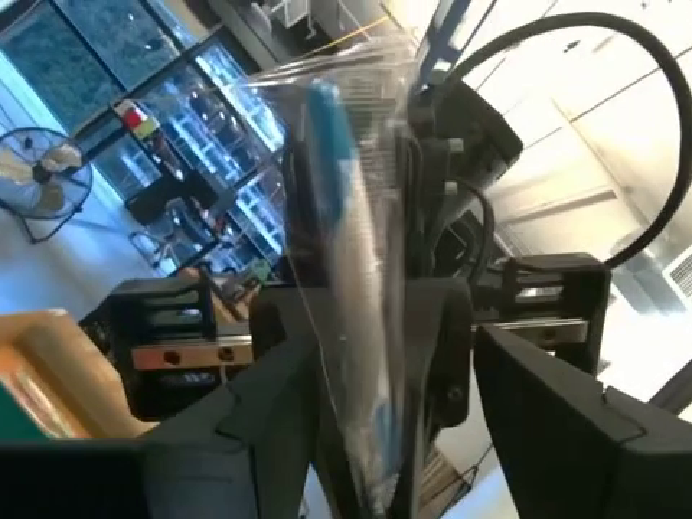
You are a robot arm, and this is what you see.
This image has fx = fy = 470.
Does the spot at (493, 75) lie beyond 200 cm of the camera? yep
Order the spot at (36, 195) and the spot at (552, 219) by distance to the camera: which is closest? the spot at (36, 195)
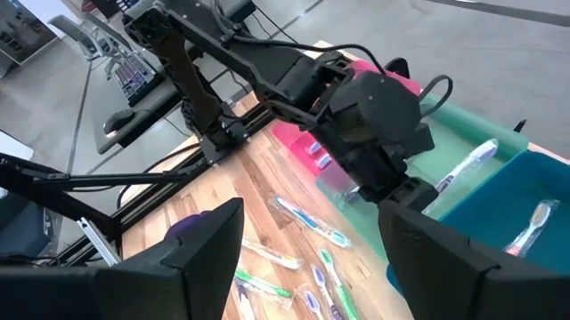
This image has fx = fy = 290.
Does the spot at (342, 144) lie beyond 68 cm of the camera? nope
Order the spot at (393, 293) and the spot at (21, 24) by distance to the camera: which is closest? the spot at (393, 293)
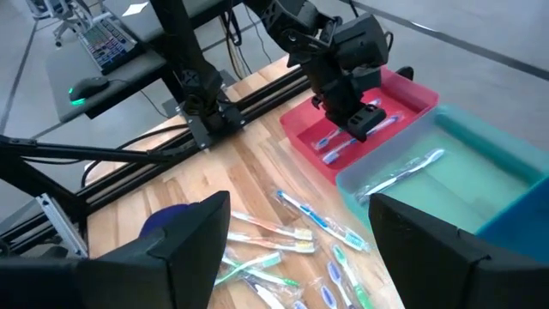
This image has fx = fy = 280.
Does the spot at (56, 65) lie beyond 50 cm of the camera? yep
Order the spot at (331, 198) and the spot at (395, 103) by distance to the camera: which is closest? the spot at (331, 198)
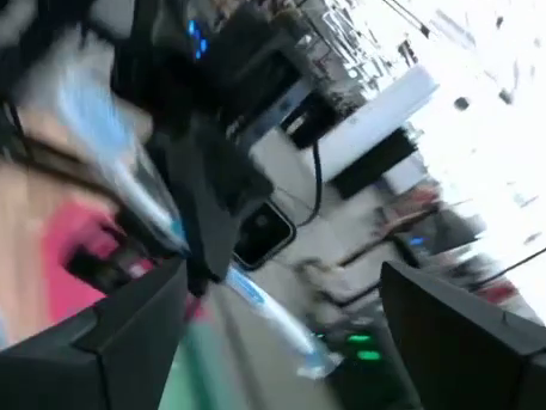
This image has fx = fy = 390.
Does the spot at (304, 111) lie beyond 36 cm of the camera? nope
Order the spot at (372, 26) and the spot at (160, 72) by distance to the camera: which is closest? the spot at (160, 72)
